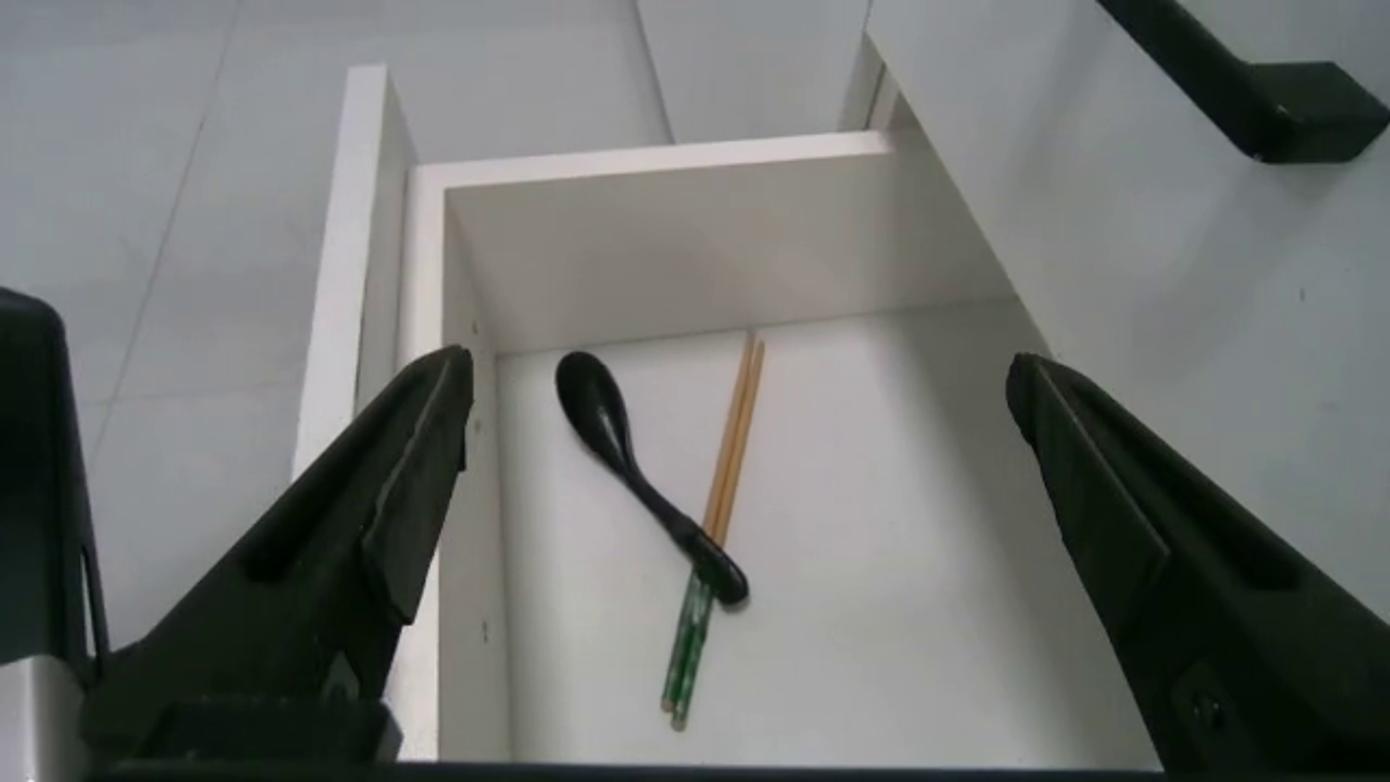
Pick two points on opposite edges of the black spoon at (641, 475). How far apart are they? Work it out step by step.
Real span ≈ 17.1 cm
Endpoints: (565, 359), (726, 604)
Span in the image = sqrt((726 - 565)^2 + (604 - 359)^2) = 293 px
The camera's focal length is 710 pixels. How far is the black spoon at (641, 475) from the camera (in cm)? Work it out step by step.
Depth = focal length * real span / span in the image = 710 * 17.1 / 293 = 41.4 cm
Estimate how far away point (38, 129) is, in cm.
118.1
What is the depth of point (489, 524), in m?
0.357
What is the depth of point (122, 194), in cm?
108.9
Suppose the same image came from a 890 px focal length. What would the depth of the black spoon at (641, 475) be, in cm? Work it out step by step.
Depth = focal length * real span / span in the image = 890 * 17.1 / 293 = 51.9 cm
